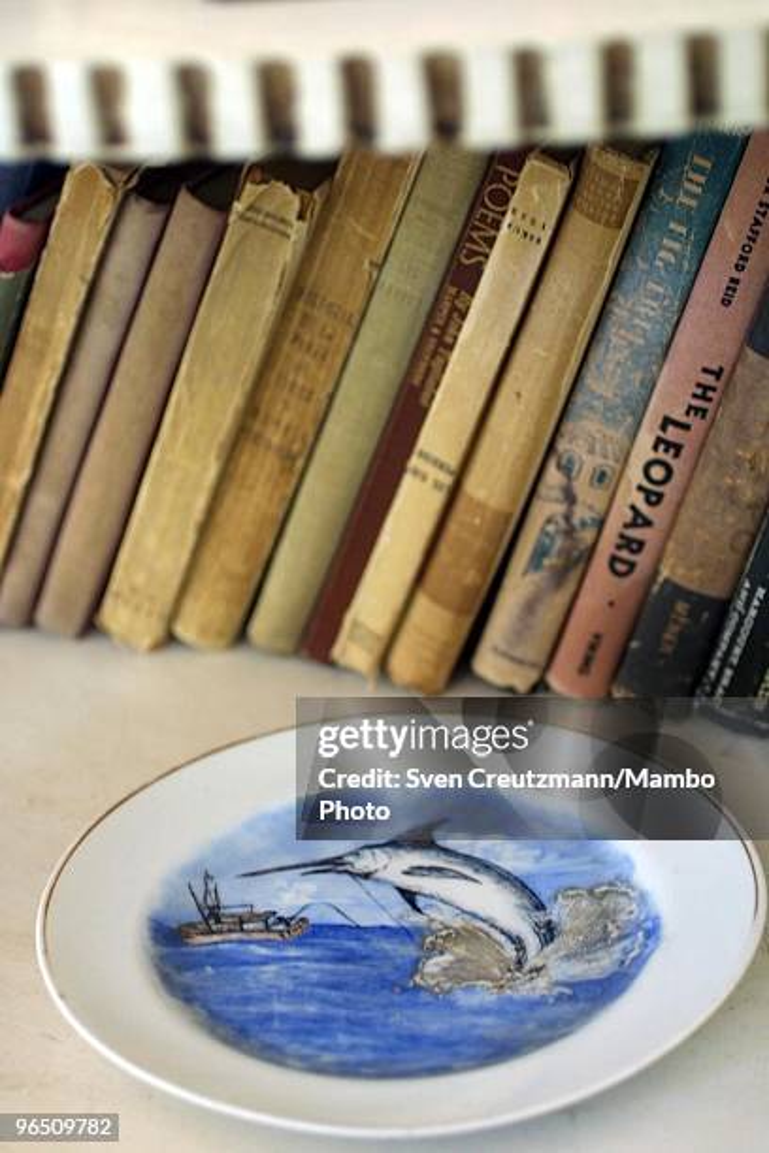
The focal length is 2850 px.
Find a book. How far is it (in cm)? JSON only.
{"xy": [605, 407], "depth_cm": 97.5}
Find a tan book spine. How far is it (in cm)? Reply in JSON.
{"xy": [519, 421], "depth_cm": 98.0}
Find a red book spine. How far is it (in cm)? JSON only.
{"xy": [415, 398], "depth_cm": 99.8}
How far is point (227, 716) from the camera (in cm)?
103.3
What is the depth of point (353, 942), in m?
0.894
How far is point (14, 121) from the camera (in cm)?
66.9
